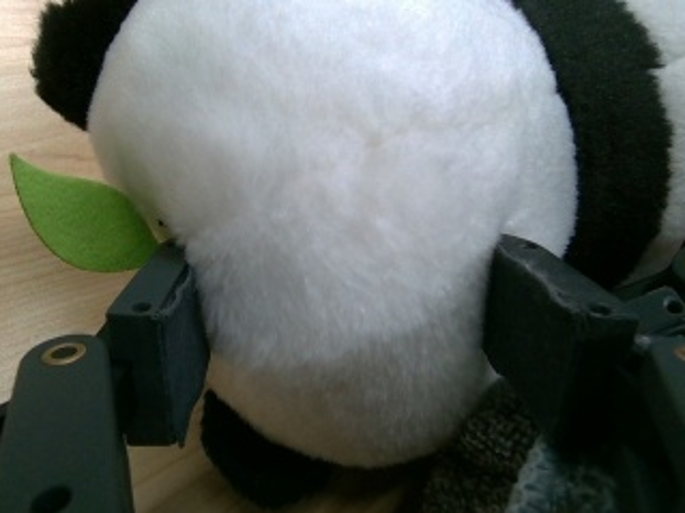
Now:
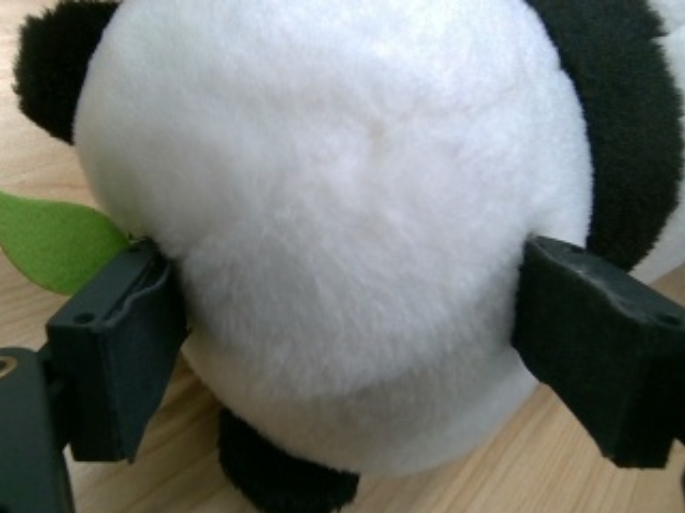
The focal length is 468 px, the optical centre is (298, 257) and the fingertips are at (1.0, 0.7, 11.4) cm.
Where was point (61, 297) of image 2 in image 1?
[73, 268]
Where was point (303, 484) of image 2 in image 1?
[276, 469]
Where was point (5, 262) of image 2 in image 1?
[12, 227]
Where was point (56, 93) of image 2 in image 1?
[73, 80]
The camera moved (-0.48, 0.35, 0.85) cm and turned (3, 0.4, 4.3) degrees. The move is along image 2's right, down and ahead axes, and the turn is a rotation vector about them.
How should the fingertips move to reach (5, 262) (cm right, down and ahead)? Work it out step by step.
In image 1: (12, 227)
Lens distortion: small
With the camera's turn undone = (12, 227) rotated by (-3, -0.4, -4.3) degrees = (7, 273)
Shift in y = 273 - 262 = 11 px
Pixels from centre = 273 - 257 = 16 px
Depth = (focal length · move down - pixels from centre · move ahead) / shift = (468 · 0.35 - 16 · 0.85) / 11 = (163.8 - 13.6) / 11 = 150.2 / 11 = 13.7 cm
Right of the camera = (x - centre x) · depth / focal length = (5 - 298) · 13.7 / 468 = -8.6 cm
Down from the camera = (y - centre y) · depth / focal length = (262 - 257) · 13.7 / 468 = 0.1 cm
Offset = (right, down, depth) - fingertips = (-8.6, 0.1, 13.7) - (1.0, 0.7, 11.4) = (-9.6, -0.6, 2.3) cm
Between the fingers? no
